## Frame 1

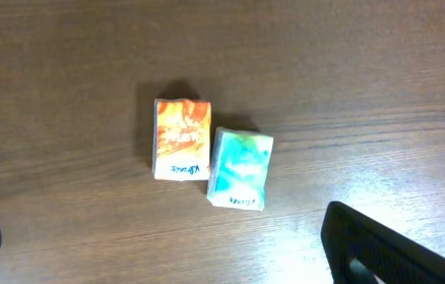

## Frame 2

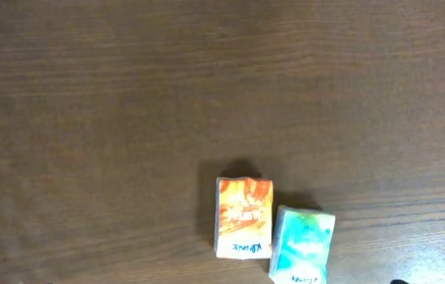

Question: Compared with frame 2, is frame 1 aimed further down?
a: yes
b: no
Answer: a

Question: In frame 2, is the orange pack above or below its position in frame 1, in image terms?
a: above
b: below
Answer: b

